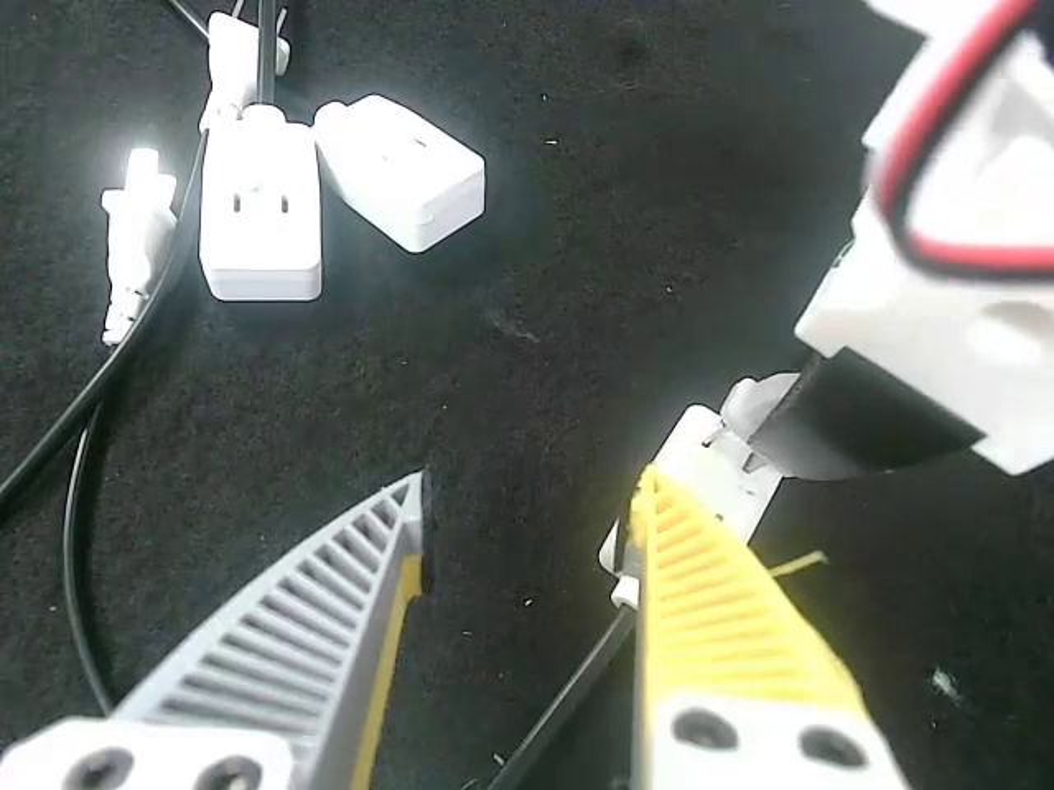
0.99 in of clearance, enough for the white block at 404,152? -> No
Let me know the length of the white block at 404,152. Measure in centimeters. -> 5.9
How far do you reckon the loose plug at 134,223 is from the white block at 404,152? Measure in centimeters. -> 7.7
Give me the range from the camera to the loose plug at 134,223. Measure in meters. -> 0.202
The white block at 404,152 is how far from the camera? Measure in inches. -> 8.7
